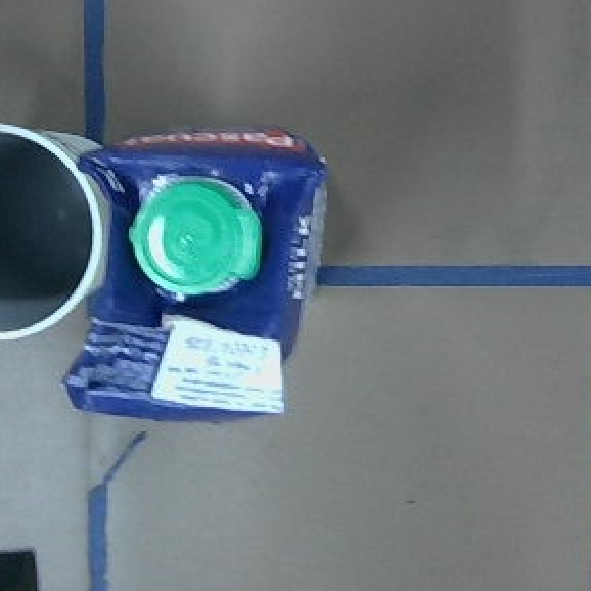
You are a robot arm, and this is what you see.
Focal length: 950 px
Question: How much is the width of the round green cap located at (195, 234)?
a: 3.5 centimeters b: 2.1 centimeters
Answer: a: 3.5 centimeters

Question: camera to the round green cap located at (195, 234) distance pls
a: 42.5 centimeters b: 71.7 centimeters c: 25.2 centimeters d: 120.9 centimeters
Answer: c: 25.2 centimeters

